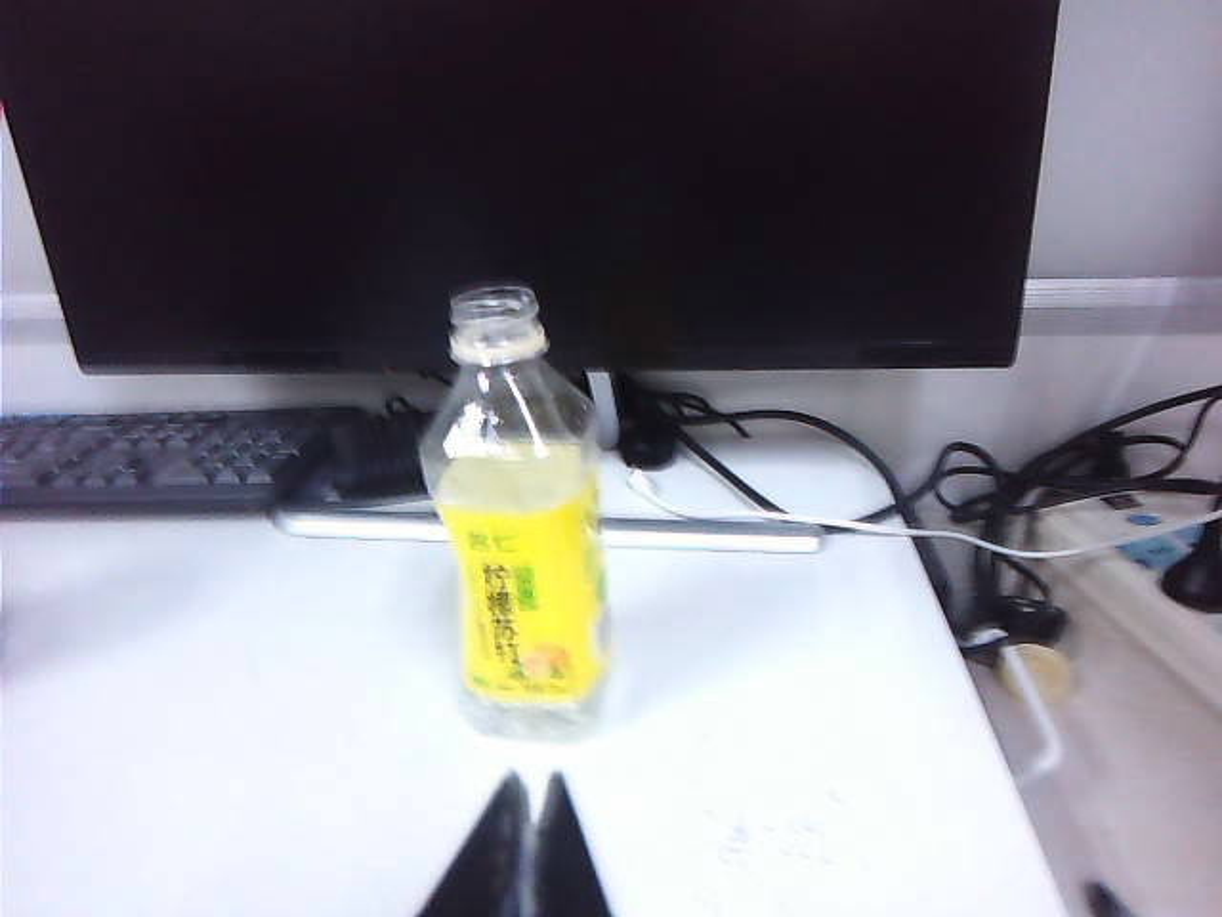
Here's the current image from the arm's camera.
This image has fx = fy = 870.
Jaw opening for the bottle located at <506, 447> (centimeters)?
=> The bottle located at <506, 447>: about 5.3 centimeters.
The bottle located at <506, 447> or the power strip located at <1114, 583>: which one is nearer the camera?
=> Closer: the bottle
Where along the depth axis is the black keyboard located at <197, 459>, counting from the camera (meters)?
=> Roughly 0.540 meters from the viewpoint.
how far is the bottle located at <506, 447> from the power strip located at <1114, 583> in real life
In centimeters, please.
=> 36.3 centimeters or so.
